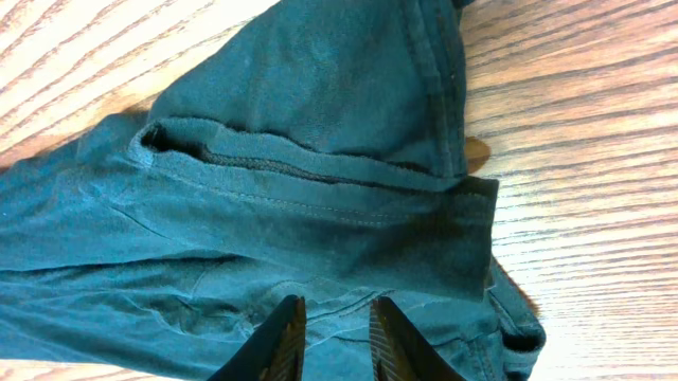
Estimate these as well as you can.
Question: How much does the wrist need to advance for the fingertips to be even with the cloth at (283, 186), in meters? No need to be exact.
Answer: roughly 0.04m

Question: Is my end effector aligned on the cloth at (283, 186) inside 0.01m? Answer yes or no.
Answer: no

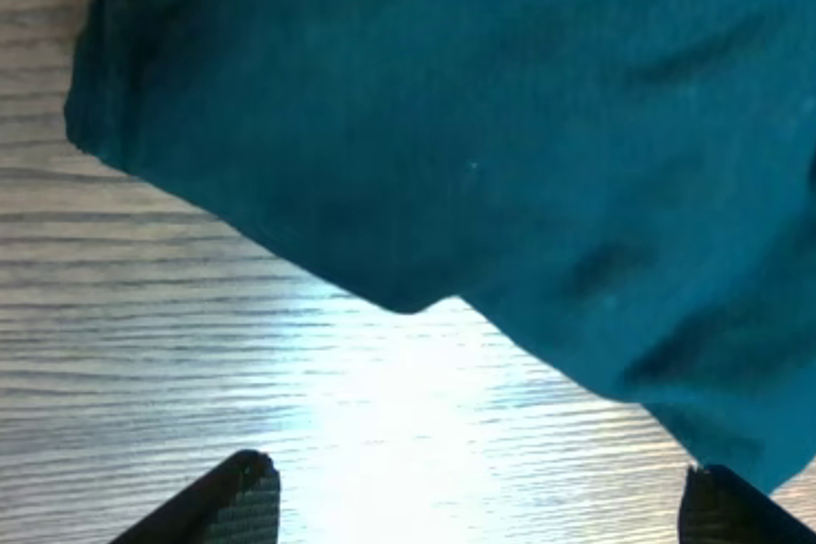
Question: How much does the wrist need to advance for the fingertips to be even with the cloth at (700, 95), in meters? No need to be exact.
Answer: roughly 0.10m

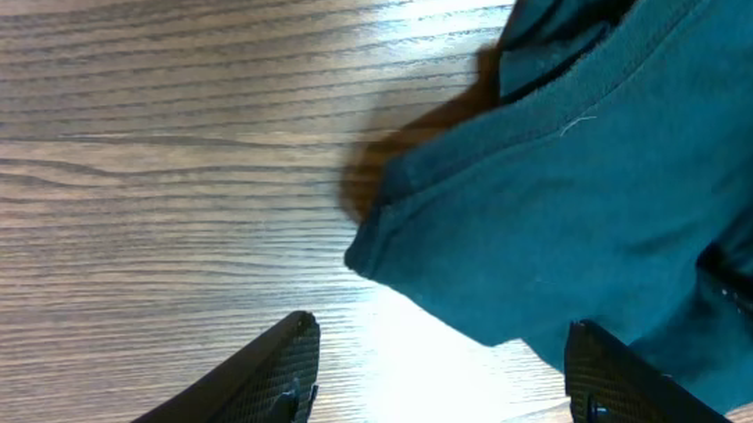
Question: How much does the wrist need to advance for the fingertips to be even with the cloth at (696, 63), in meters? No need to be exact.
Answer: roughly 0.09m

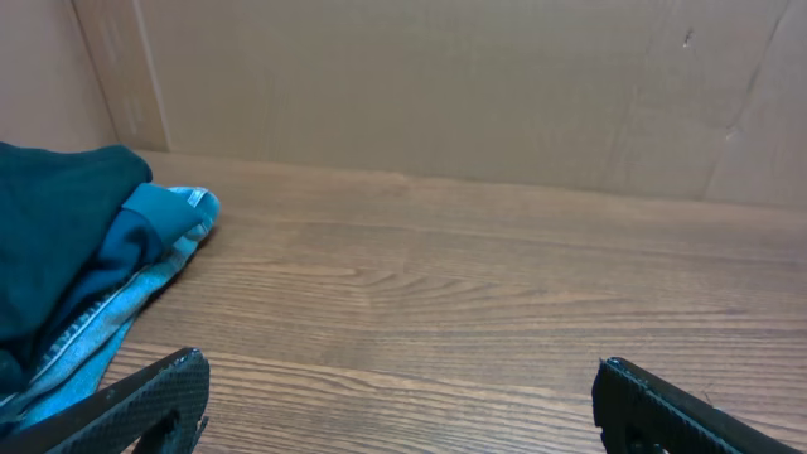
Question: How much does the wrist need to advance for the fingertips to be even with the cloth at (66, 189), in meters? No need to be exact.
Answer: roughly 0.20m

